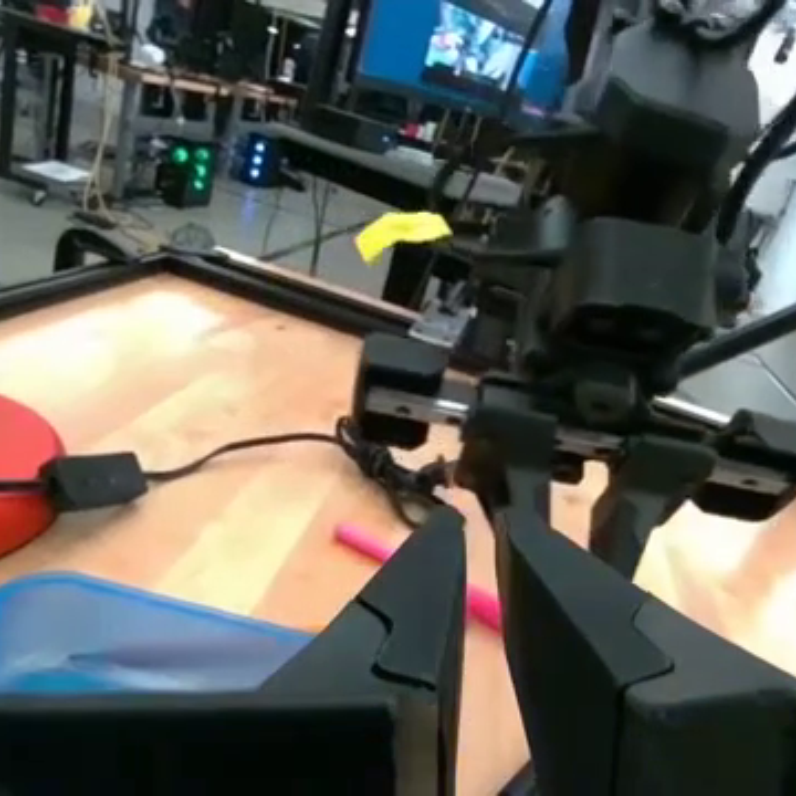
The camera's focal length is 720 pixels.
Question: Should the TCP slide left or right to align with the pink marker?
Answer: Going by the photo, left.

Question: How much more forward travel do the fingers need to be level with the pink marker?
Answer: That'd be 273 millimeters.

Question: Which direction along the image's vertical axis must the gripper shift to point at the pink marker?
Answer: Down, toward the pink marker.

